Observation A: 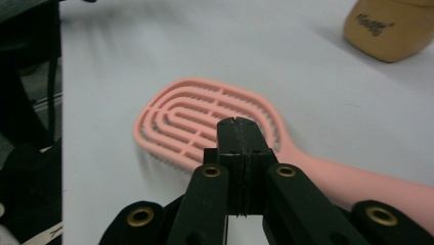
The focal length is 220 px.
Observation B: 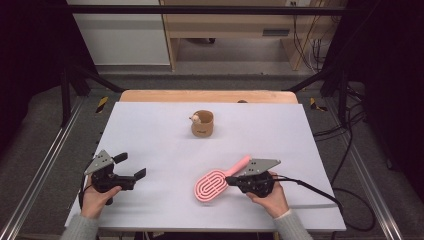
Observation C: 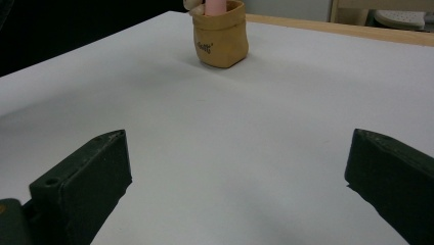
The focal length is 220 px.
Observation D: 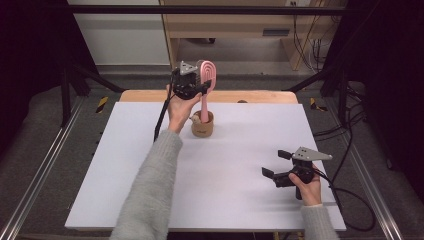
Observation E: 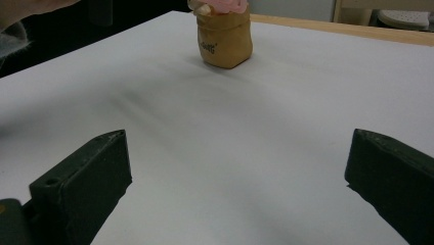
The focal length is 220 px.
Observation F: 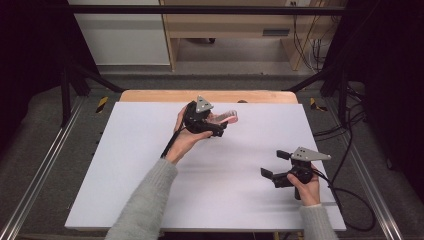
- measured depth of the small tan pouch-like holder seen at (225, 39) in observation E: 30 centimetres
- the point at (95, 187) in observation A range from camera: 17 centimetres
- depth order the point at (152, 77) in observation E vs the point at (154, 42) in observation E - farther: the point at (154, 42) in observation E
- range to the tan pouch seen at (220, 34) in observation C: 30 centimetres
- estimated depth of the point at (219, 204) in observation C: 17 centimetres
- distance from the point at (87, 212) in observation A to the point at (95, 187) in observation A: 2 centimetres
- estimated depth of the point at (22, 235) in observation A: 22 centimetres
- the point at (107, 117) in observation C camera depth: 29 centimetres
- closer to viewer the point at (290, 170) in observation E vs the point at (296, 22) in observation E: the point at (290, 170) in observation E
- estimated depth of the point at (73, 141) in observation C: 26 centimetres
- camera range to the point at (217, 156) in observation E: 21 centimetres
